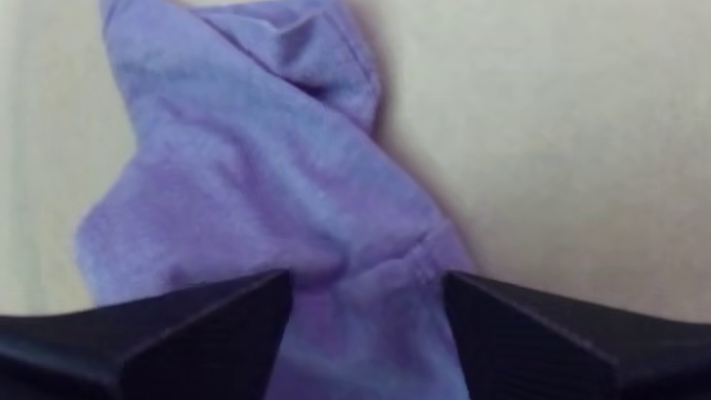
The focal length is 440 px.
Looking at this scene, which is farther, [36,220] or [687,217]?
[36,220]

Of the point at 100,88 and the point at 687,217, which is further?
the point at 100,88

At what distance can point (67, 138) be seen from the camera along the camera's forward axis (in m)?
0.24

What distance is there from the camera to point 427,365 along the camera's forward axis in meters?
0.12

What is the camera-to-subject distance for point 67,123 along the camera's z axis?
9.42 inches

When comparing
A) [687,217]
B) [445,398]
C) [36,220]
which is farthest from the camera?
[36,220]

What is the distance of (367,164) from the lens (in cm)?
11.8

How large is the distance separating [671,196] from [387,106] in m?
0.08

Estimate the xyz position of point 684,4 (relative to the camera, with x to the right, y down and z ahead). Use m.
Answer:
(0.087, -0.050, 0.084)

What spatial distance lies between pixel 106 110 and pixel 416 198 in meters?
0.18

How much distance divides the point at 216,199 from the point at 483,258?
0.08 meters

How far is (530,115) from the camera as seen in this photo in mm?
111

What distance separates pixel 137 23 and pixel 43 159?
0.630 feet

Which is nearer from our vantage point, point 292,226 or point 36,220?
point 292,226

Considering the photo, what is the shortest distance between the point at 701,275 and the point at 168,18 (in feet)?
0.63

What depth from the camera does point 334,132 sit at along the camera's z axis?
121 mm

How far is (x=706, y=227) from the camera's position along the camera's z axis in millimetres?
91

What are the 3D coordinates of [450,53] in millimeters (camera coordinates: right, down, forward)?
(27, -42, 119)

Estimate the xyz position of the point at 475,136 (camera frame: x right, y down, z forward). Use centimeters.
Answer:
(3.3, -1.8, 12.0)

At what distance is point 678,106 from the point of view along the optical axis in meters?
0.09

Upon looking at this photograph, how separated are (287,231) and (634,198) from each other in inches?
3.79

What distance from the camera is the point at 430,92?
0.12 m

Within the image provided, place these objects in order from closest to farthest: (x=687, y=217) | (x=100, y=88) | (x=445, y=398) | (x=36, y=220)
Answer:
(x=687, y=217) → (x=445, y=398) → (x=100, y=88) → (x=36, y=220)
